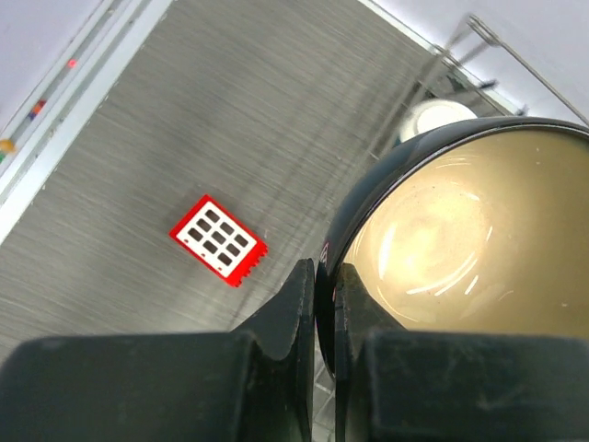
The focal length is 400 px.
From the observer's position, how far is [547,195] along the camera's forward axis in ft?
0.478

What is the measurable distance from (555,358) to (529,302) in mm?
154

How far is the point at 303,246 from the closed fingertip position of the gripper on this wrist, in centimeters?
37.4

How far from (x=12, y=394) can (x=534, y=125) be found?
0.130 m

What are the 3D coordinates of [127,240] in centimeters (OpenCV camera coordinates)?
(-19.3, 2.3, 47.9)

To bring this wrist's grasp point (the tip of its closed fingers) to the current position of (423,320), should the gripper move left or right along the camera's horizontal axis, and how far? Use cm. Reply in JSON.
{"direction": "right", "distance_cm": 4.7}

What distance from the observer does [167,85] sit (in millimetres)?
507

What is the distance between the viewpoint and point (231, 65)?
527mm

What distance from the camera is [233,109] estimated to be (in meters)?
0.521

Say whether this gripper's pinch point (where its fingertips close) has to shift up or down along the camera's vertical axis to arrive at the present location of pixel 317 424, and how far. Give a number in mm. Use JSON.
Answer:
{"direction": "down", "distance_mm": 34}

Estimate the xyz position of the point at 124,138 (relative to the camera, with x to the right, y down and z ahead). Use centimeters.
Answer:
(-20.0, -9.8, 48.9)

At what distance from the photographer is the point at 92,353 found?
0.035 metres

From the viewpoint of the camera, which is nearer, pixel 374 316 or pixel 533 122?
pixel 374 316

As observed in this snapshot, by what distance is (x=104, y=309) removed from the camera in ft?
1.530

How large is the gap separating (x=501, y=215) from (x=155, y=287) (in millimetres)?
412

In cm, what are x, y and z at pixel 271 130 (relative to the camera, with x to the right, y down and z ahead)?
(-3.0, -11.9, 53.0)

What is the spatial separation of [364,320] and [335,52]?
0.544m

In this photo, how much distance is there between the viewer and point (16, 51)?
0.447 metres

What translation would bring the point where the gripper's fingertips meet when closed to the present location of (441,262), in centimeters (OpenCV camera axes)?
(5.5, 0.0, 2.4)

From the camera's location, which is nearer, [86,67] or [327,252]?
[327,252]

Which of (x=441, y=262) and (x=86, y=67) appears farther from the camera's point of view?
(x=86, y=67)

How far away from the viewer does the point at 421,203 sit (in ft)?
0.536

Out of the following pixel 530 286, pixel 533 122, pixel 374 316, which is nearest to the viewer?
pixel 374 316

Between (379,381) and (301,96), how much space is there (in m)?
0.544

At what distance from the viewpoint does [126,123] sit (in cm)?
49.2

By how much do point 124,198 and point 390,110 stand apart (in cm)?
37.5

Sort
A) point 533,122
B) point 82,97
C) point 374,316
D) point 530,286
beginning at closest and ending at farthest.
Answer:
point 374,316
point 533,122
point 530,286
point 82,97
